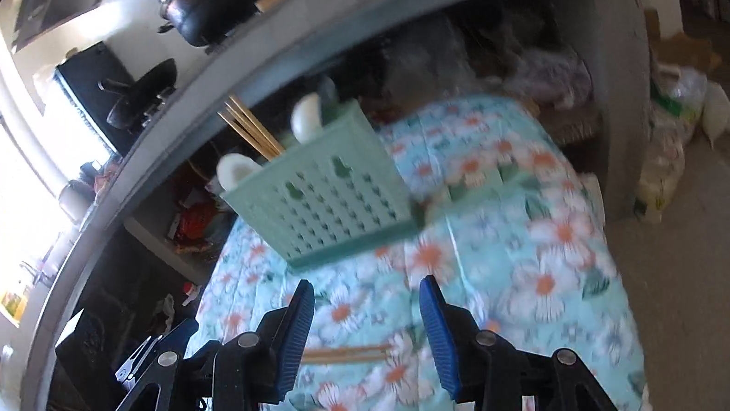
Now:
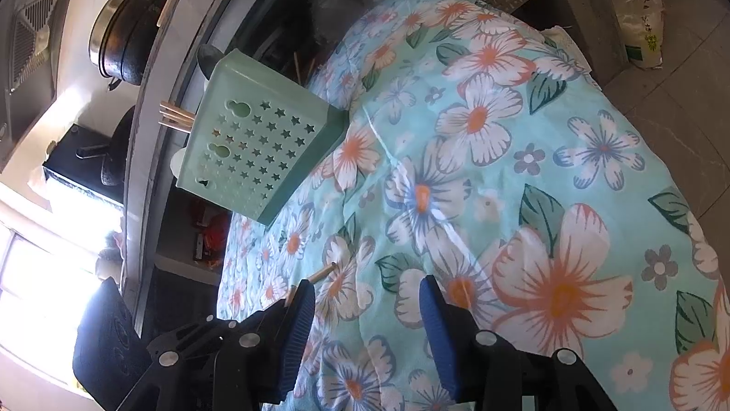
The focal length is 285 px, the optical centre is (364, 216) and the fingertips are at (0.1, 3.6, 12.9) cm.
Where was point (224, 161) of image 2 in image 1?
[291, 202]
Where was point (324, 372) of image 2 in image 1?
out of view
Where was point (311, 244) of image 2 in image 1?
[369, 326]
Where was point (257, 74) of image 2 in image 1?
[373, 146]
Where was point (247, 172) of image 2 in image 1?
[307, 221]
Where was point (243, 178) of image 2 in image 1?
[300, 224]
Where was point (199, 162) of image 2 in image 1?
[262, 190]
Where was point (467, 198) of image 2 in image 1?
[525, 343]
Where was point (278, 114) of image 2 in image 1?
[374, 191]
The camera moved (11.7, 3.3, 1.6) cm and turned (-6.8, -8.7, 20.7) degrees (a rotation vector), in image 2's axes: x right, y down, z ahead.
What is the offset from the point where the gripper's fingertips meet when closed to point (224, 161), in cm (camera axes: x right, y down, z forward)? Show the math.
Match in image 1: (291, 202)
Lens distortion: too large to triangulate
Depth ~ 28.4 cm
Right of the camera ~ -15.5 cm
Down from the camera ~ -6.1 cm
Offset = (right, down, depth) - fingertips = (-15.5, -6.1, 28.4) - (0.1, 3.6, 12.9) = (-15.6, -9.7, 15.5) cm
Between the fingers? no
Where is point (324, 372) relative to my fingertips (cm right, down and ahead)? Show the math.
Match in image 1: out of view, so can't triangulate
Depth ~ 17.3 cm
Right of the camera ~ -2.7 cm
Down from the camera ~ 10.7 cm
Offset = (right, down, depth) - fingertips = (-2.7, 10.7, 17.3) - (0.1, 3.6, 12.9) = (-2.8, 7.1, 4.4) cm
Between the fingers? no
